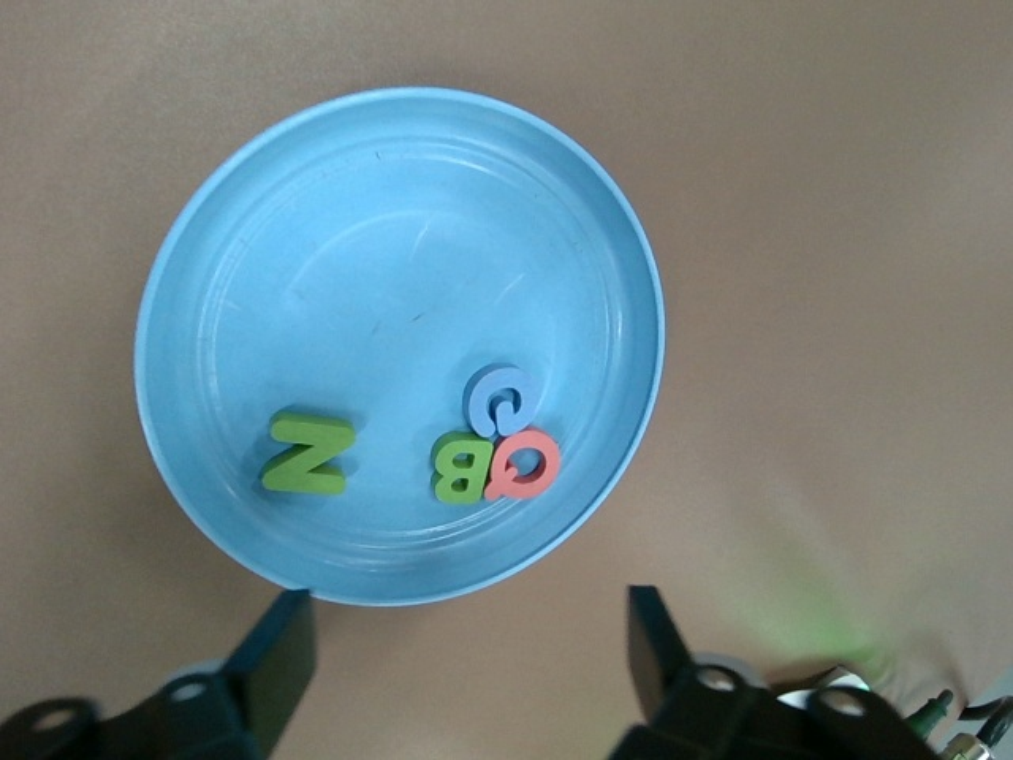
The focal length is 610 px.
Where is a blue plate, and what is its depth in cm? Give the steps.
Position in the image: (396, 238)
Edge pixels: (135, 347), (663, 347)
Apparent size = 663 − 135 = 528 px
Physical size ≈ 19.6 cm
Depth = focal length × physical size ÷ apparent size = 610 × 19.6 ÷ 528 = 22.6 cm
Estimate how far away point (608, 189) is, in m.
0.231
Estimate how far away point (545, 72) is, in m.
0.235
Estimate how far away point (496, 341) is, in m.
0.257
